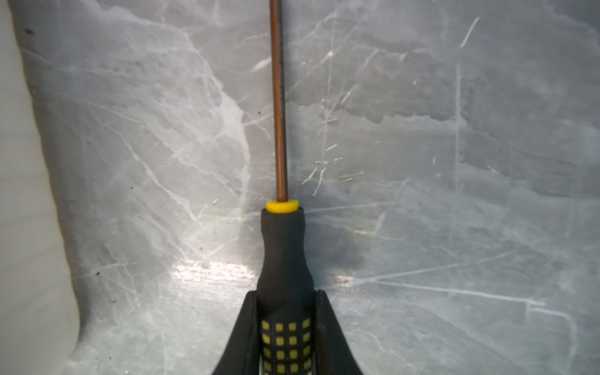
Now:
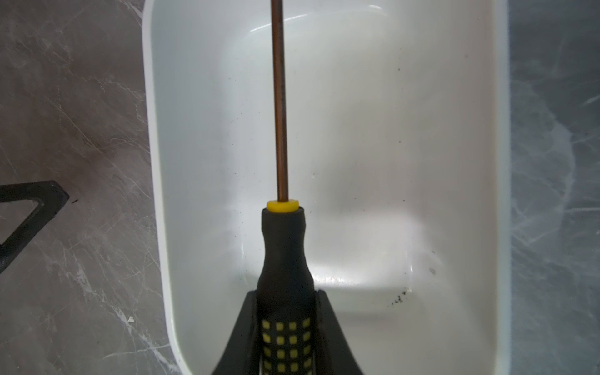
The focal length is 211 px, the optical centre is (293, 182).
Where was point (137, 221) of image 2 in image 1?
out of view
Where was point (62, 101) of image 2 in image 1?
out of view
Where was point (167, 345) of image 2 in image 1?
out of view
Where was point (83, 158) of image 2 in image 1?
out of view
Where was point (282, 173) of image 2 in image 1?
moved
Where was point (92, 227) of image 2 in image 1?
out of view
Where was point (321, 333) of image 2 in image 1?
on the gripper
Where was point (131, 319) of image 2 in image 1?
out of view
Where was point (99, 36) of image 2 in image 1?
out of view
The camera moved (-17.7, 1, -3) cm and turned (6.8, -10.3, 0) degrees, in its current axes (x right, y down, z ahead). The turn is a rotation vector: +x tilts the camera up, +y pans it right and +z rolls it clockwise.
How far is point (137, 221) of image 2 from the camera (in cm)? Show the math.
Same point in image 1: out of view, so can't triangulate
Depth by eye ~ 19.9 cm
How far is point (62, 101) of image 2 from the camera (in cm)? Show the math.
Same point in image 1: out of view, so can't triangulate
Depth by eye ~ 21.0 cm
